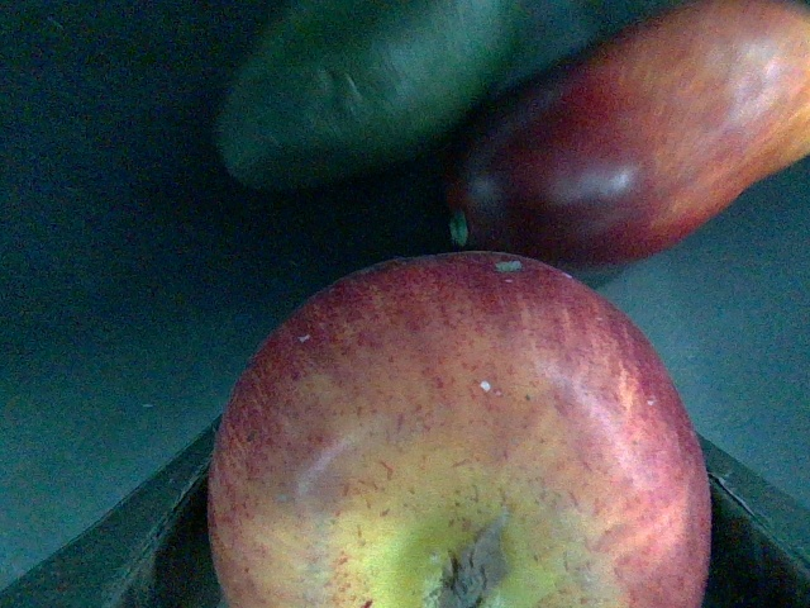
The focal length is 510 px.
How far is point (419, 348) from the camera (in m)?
0.059
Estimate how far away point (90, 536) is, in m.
0.064
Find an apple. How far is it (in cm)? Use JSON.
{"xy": [457, 433], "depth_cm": 5.6}
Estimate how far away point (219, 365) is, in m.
0.179
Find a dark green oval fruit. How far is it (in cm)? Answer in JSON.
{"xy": [347, 85], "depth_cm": 12.7}
